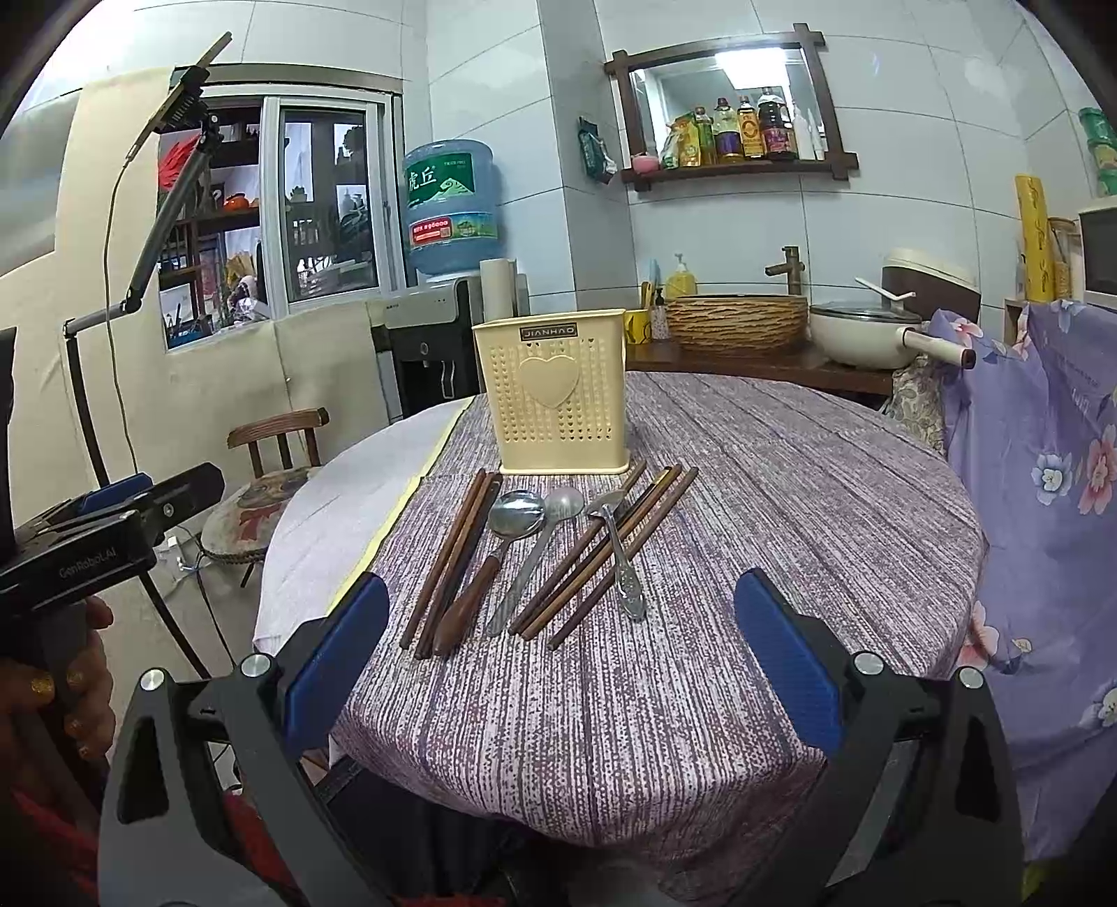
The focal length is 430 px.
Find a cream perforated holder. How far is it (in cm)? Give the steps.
Position in the image: (552, 370)
Opposite edges: (488, 397), (623, 391)
Apparent size = sqrt((623 - 488)^2 + (397 - 391)^2) = 135 px
True size ≈ 13.0 cm
Depth = focal length * true size / apparent size = 430 * 13.0 / 135 = 41.4 cm
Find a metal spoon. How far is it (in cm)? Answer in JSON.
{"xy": [564, 501], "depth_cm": 36.3}
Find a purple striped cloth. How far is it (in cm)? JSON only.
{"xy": [649, 741], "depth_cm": 15.2}
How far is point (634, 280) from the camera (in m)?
1.355
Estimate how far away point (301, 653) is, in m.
0.070
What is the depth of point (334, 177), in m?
0.985
